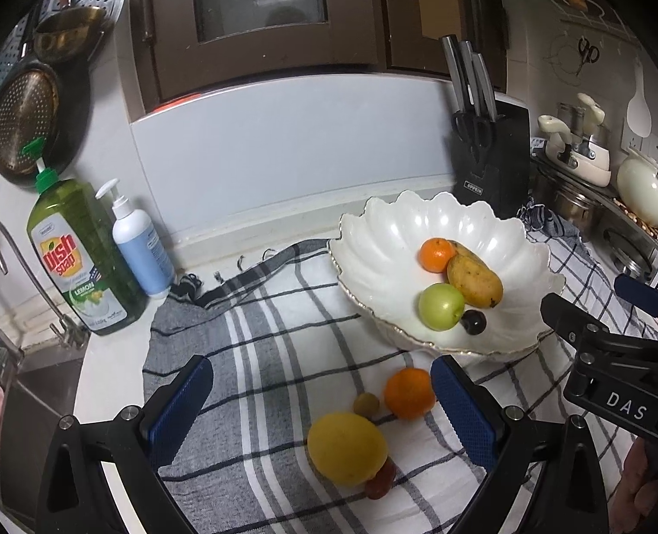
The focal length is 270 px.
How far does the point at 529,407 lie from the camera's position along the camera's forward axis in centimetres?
18.0

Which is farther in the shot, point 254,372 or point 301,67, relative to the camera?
point 301,67

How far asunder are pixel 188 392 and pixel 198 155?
33.4 cm

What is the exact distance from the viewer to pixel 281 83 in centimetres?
29.2

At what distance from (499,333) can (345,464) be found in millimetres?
214

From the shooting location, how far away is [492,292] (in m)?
0.256

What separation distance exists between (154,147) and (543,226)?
67.8cm

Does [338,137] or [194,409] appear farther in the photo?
[338,137]

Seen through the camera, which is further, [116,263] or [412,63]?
[412,63]

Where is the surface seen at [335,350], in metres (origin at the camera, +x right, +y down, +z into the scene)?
(0.007, 0.085, 0.262)

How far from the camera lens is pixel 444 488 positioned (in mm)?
143

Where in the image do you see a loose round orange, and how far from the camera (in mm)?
(408, 393), 188 mm

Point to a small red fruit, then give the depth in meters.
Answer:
(380, 481), 0.147 meters

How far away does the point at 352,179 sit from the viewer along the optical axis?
420mm

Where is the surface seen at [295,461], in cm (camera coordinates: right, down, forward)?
(-2.7, 15.9, 17.4)

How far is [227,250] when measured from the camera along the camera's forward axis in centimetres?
39.6

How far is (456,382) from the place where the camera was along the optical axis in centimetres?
8.2

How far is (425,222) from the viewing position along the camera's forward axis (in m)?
0.378

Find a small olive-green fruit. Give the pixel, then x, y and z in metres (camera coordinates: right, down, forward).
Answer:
(365, 403), at (0.031, 0.114, 0.199)

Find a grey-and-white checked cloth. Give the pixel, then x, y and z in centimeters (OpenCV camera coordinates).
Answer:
(281,333), at (-5.2, 7.3, 28.3)

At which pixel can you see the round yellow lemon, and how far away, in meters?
[346, 448], 0.144 meters

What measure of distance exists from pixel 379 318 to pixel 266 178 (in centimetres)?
27.1
